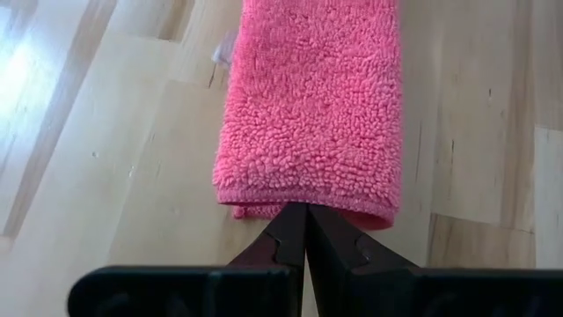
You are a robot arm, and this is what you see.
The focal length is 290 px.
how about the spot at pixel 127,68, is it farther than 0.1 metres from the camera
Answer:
Yes.
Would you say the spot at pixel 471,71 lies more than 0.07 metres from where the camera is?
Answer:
Yes.
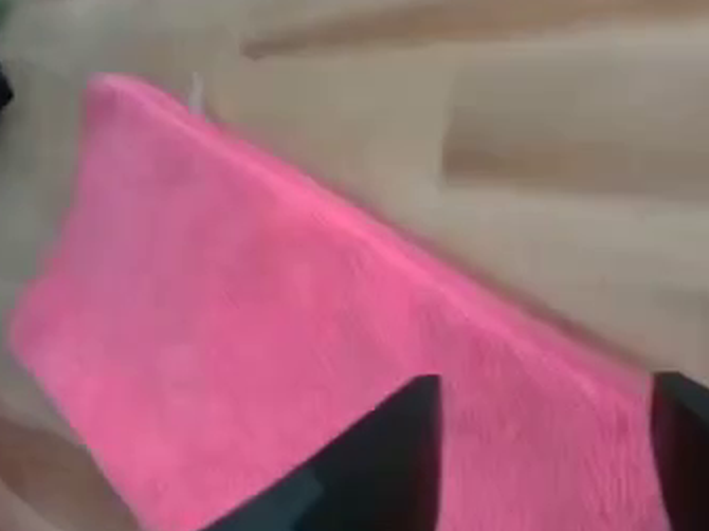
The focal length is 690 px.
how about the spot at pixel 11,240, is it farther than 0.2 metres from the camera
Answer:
Yes.
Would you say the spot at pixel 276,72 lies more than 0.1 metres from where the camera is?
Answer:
Yes.
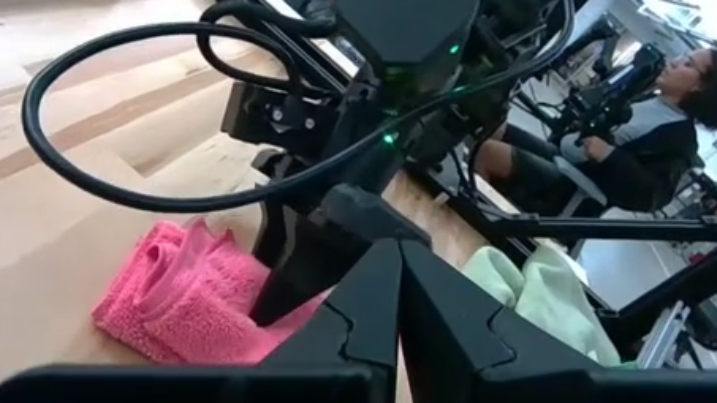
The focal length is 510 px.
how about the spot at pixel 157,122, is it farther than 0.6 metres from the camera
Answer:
No.
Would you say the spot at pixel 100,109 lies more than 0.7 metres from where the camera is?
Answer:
No.
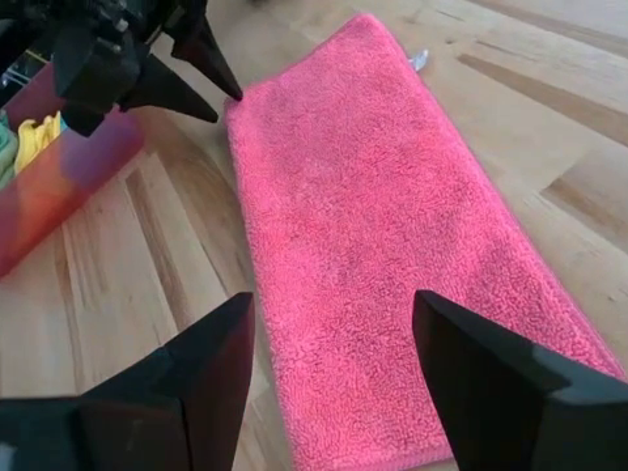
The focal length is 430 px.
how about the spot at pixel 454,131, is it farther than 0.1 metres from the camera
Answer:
Yes.
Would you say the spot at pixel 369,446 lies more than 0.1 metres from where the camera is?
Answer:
Yes.
